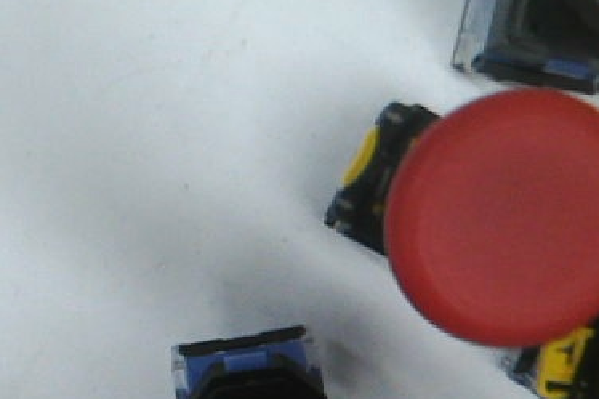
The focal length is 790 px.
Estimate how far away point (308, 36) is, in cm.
17.7
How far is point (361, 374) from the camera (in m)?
0.195
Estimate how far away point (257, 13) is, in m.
0.175
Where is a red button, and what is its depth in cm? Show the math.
Pixel: (516, 220)
Edge pixels: (463, 108), (572, 327)
Size in pixels = √((572 - 463)² + (327 - 108)²) = 245 px
Actual size ≈ 3.6 cm
Distance from the camera = focal length × actual size / size in pixels = 790 × 3.6 / 245 = 11.6 cm
